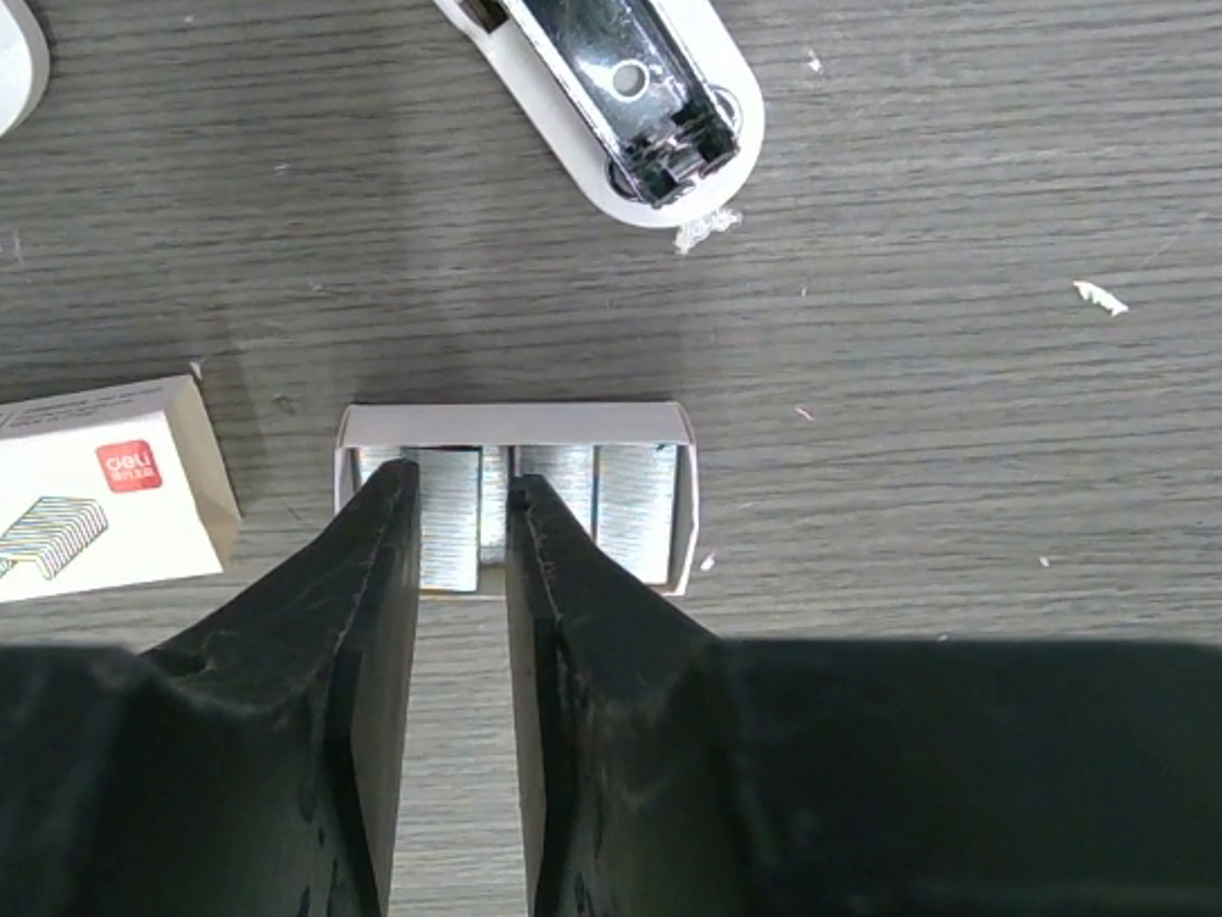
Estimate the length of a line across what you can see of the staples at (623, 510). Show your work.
True size ≈ 1.2 cm
Opposite edges: (594, 508), (673, 514)
Apparent size = √((673 − 594)² + (514 − 508)²) = 79 px
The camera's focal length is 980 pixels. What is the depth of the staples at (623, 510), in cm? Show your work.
Distance from the camera = focal length × true size / apparent size = 980 × 1.2 / 79 = 14.9 cm
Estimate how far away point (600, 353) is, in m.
0.156
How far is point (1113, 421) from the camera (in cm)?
16.1
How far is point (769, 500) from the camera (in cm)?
16.8
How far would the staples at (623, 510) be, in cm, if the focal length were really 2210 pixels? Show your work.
Distance from the camera = focal length × true size / apparent size = 2210 × 1.2 / 79 = 33.6 cm
